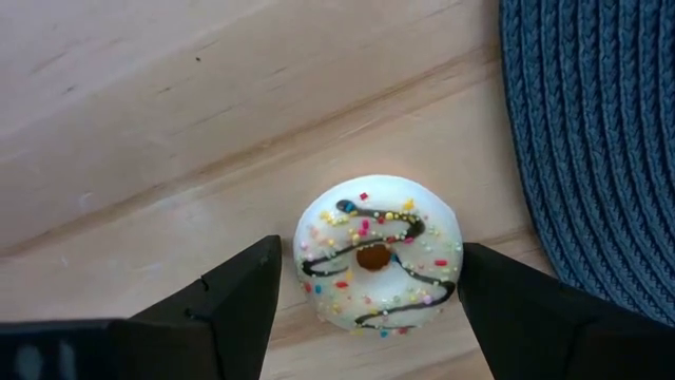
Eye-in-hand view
- required jaw opening for the white sprinkled donut seen at (377, 253): 44 mm
- depth at the white sprinkled donut seen at (377, 253): 98 mm
